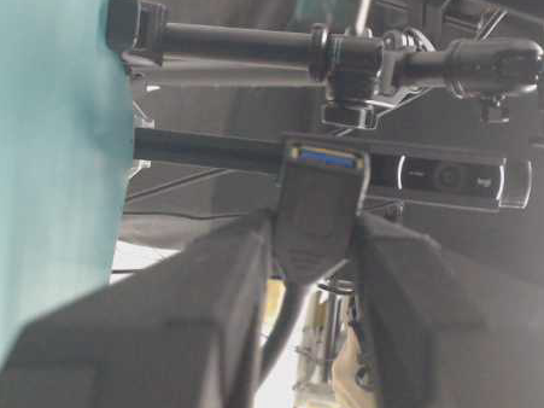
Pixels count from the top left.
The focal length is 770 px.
> Depth estimate for the spot at (401, 48), please. Use metres.
0.539
> Please report the distance between the lens and the spot at (279, 51). Use metres.
0.509
> I'd like to know which is nearer the camera: the spot at (235, 47) or the spot at (7, 314).
spot at (7, 314)
> Range to the spot at (262, 153)? Use metres.
0.470
> distance camera the spot at (22, 261)
Use metres.
0.428
